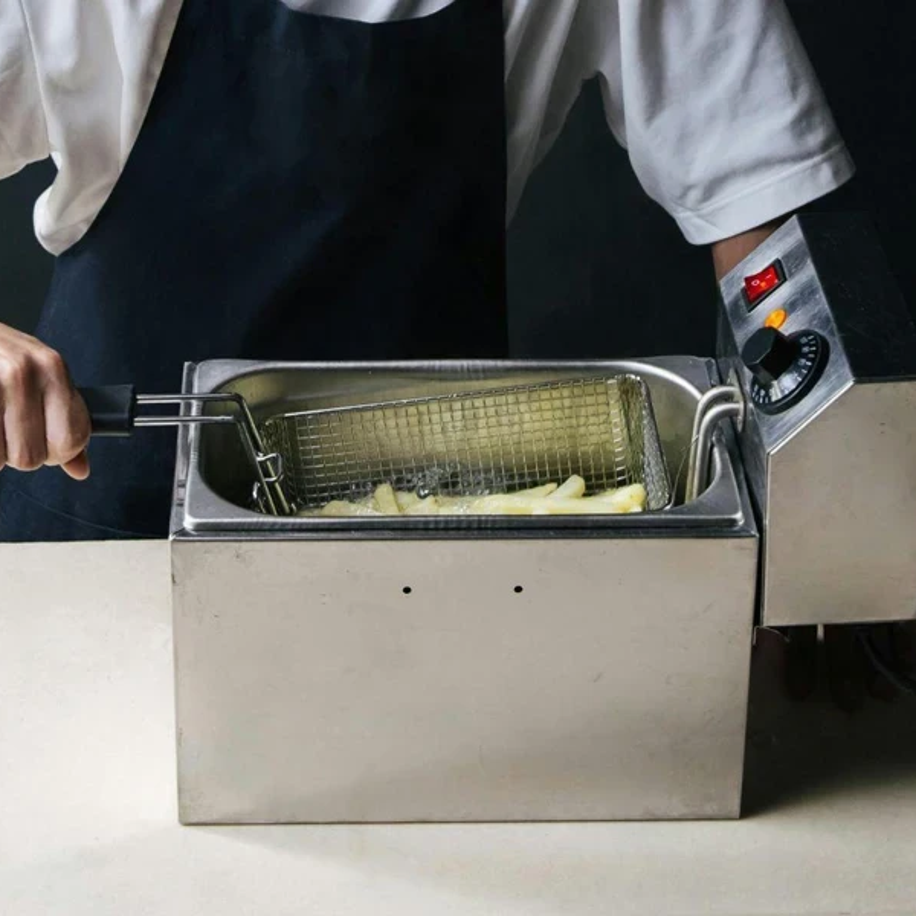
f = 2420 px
- What's the real length of the wire mesh basket, longest dimension?
- 0.23 m
- Which is nearer to us in this shot, the wire mesh basket or the stainless steel deep fryer?
- the stainless steel deep fryer
- depth of the temperature dial
- 1.27 m
